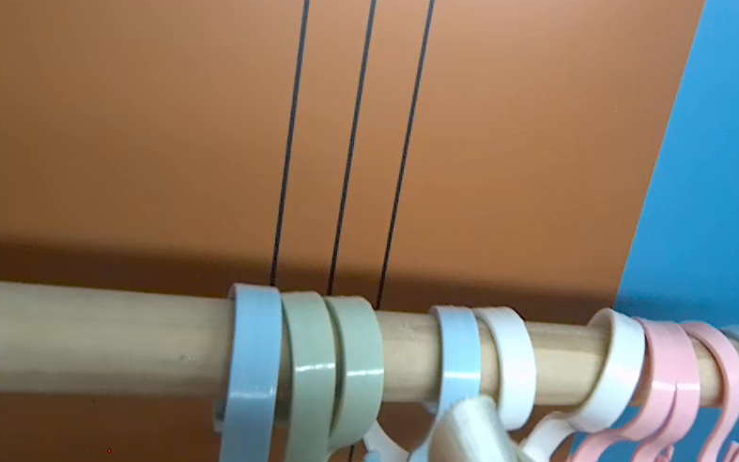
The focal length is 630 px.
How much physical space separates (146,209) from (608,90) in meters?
0.308

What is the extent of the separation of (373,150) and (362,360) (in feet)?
0.743

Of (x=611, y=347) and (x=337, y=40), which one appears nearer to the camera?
(x=611, y=347)

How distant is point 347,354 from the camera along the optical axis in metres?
0.203

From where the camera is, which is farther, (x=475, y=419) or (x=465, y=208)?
(x=465, y=208)

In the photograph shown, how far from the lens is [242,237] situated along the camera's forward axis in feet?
1.372

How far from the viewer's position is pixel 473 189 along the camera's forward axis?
0.436 m

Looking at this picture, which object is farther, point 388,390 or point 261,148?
point 261,148

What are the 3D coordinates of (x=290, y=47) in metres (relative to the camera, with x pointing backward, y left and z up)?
(-0.383, 0.042, 0.100)

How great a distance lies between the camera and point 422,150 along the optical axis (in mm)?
418

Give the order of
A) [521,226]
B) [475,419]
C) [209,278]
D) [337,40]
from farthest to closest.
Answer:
1. [521,226]
2. [209,278]
3. [337,40]
4. [475,419]

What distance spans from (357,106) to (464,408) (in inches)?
12.53

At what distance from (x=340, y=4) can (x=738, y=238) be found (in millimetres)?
383

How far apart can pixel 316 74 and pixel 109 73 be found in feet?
0.351

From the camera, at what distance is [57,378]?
0.654ft

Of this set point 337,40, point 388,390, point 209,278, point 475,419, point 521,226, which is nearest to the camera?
point 475,419

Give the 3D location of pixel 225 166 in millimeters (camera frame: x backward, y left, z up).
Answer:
(-401, 80, 36)

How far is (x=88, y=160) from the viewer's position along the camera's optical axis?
0.388 metres

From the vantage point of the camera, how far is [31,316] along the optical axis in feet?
0.642

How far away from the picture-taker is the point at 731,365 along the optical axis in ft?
0.768

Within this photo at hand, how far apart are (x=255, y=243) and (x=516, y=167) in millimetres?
180

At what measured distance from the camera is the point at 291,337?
0.203 m

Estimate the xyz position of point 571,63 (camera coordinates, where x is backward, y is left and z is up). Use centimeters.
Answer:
(-41.6, -14.0, 10.9)
